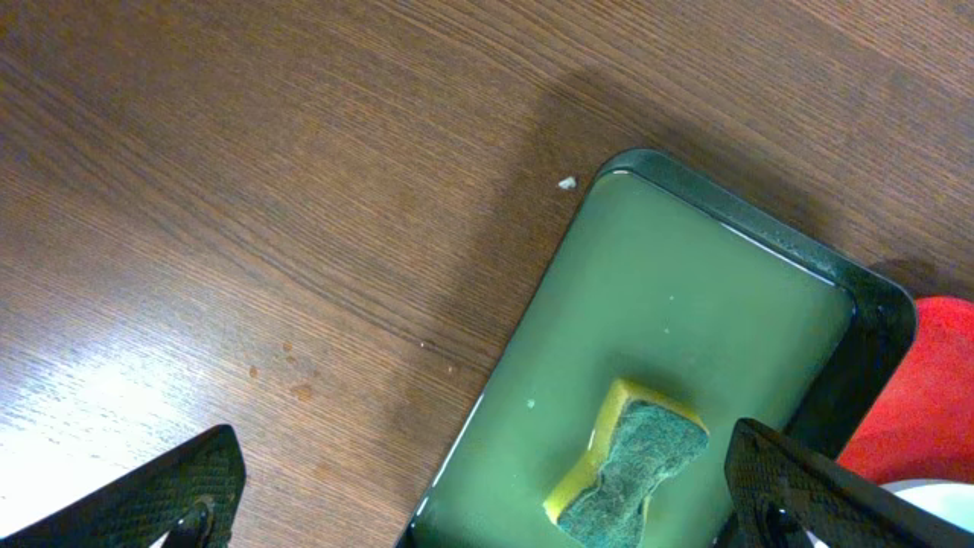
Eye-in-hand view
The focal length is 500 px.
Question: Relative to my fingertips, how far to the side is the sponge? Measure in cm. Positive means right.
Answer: 8.8

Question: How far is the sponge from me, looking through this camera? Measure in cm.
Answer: 26.8

